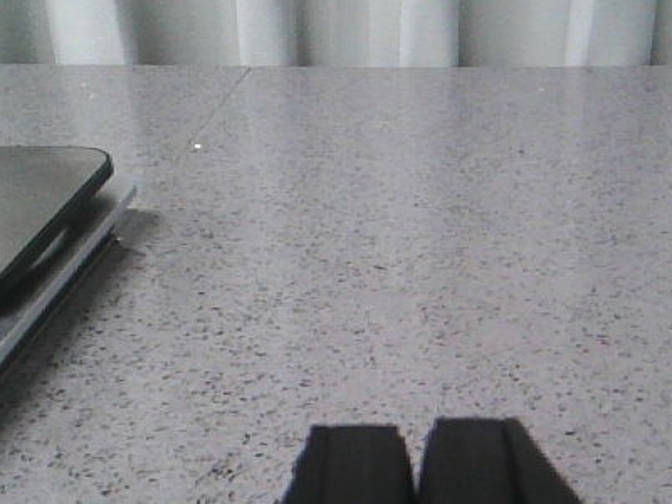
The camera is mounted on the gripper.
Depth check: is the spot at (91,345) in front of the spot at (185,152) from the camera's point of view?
Yes
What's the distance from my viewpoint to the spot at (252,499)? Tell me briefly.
About 0.232 metres from the camera.
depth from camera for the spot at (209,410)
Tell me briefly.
Approximately 0.270 metres.
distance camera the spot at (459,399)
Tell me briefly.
Around 0.268 metres.
